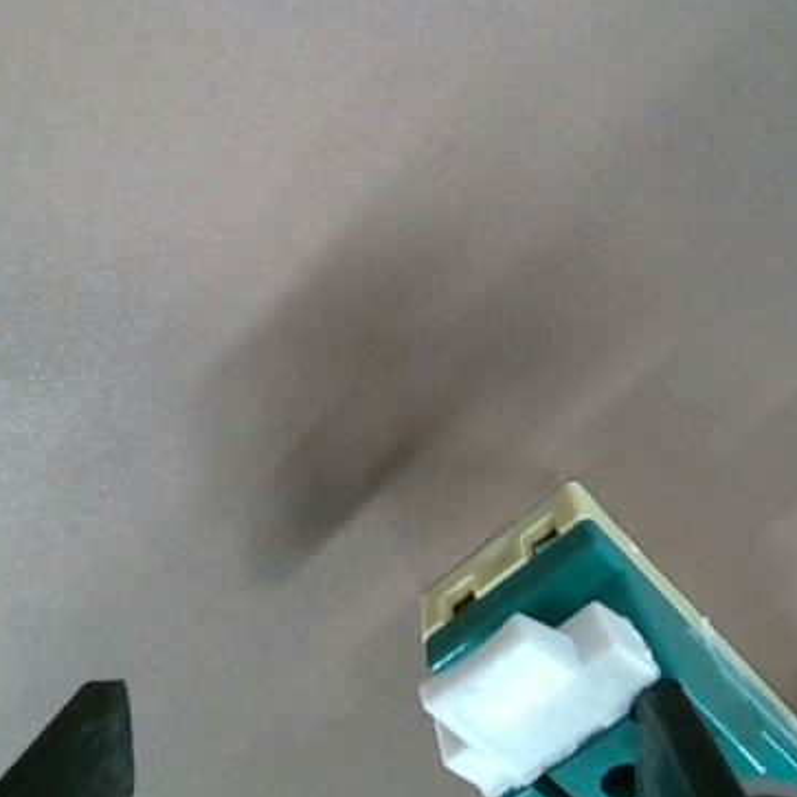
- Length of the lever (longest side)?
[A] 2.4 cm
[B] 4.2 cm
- B
